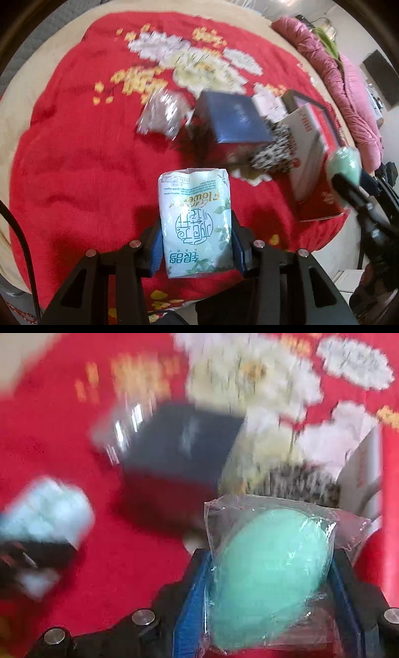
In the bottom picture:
> Which is at less depth: the spot at pixel 359,603 or the green sponge located at 269,578?
The spot at pixel 359,603 is nearer the lens.
> Length of the straight line joining the green sponge located at 269,578 and the spot at pixel 368,459?
Roughly 0.116 m in a straight line.
> camera to the spot at pixel 123,426 distance pls
0.271 m or so.
> Is the spot at pixel 373,400 at a shallower depth than the spot at pixel 395,611? Yes or no?
no
> Tell me the distance between the spot at pixel 395,611 and the spot at pixel 373,400.
Estimated: 0.306 m.
